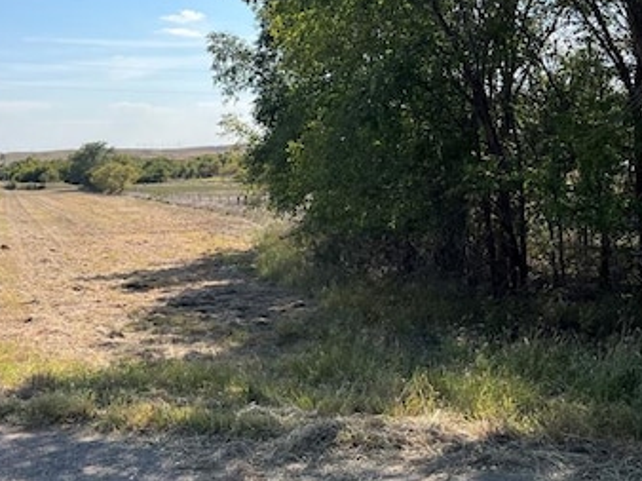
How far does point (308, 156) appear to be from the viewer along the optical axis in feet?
44.7

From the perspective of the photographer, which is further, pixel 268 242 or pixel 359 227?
pixel 268 242

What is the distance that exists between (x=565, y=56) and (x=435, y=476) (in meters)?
8.61

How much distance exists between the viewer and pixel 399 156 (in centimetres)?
1194

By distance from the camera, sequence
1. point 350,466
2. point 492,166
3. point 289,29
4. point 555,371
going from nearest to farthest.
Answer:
1. point 350,466
2. point 555,371
3. point 492,166
4. point 289,29

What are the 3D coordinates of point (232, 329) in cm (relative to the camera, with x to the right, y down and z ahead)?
(-150, 149, 1313)

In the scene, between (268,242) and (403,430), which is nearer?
(403,430)

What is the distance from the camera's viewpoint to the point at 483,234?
13.3 m

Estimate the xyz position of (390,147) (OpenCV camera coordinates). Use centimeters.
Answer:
(102, -141, 1188)

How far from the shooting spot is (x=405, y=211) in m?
12.2

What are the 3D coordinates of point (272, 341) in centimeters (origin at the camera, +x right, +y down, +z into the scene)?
(-76, 152, 1197)

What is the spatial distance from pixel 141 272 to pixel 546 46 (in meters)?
13.9

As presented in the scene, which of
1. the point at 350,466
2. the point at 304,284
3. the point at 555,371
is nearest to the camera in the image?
the point at 350,466

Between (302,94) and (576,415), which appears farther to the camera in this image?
(302,94)

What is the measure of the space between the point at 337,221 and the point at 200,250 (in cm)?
1581

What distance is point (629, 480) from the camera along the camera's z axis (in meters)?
4.77

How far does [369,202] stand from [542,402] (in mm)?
6507

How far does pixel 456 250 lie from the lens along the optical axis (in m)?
13.6

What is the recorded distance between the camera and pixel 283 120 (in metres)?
18.7

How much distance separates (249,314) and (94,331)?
3.22m

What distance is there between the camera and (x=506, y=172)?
1089cm

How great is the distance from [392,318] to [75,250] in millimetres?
20486

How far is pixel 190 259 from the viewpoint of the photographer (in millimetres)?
25495
